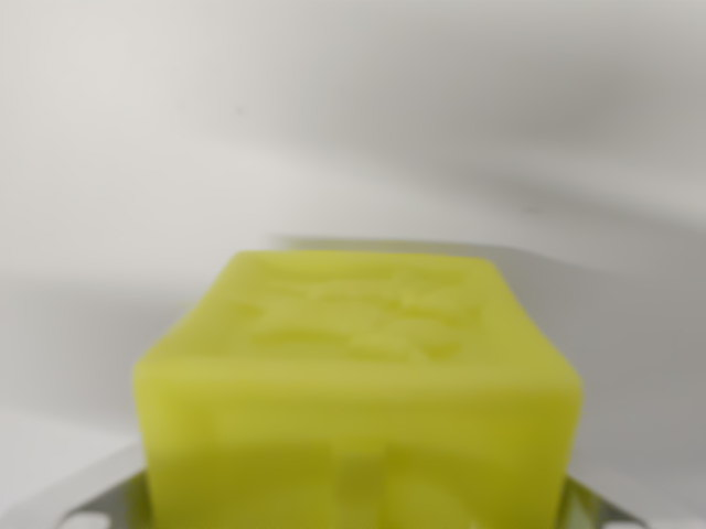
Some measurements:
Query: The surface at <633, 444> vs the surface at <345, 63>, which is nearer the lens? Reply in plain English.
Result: Comparing how far the surface at <633, 444> and the surface at <345, 63> are from the camera, the nearer is the surface at <345, 63>.
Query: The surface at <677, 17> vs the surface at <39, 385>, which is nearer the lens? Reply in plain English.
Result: Comparing how far the surface at <677, 17> and the surface at <39, 385> are from the camera, the nearer is the surface at <677, 17>.
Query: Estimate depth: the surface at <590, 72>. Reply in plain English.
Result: In this image, the depth of the surface at <590, 72> is roughly 4.8 in.
